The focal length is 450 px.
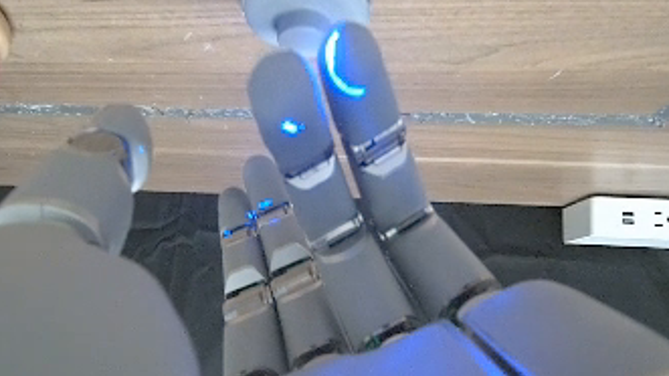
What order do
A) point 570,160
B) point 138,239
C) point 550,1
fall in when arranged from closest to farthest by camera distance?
point 550,1 < point 570,160 < point 138,239

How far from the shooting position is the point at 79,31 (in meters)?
0.264

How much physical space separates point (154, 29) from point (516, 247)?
50.0cm

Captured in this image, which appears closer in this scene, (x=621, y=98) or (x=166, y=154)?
(x=621, y=98)

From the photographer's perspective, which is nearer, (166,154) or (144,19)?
(144,19)

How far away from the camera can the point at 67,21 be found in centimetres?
25.5

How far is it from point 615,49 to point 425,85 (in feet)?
0.340

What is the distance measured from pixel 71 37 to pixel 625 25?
0.300 m

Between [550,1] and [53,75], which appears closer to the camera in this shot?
[550,1]

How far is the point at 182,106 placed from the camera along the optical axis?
1.153 ft

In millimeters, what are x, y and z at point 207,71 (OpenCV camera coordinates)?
(-84, -68, 303)

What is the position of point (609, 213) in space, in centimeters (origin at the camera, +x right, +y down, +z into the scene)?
(30.9, 3.0, 53.3)

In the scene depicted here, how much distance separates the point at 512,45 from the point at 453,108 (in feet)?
0.257

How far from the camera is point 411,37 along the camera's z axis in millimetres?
262

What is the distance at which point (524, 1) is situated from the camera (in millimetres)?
232

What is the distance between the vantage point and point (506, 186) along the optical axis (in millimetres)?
529

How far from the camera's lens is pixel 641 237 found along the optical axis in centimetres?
53.8

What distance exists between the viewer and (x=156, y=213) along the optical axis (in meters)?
0.609

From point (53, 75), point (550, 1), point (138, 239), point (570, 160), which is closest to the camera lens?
point (550, 1)

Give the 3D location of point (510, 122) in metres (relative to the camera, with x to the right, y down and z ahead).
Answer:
(0.132, -0.043, 0.362)

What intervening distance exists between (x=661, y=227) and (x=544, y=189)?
0.139 metres

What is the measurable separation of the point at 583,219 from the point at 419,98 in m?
0.337

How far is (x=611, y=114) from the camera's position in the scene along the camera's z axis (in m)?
0.343
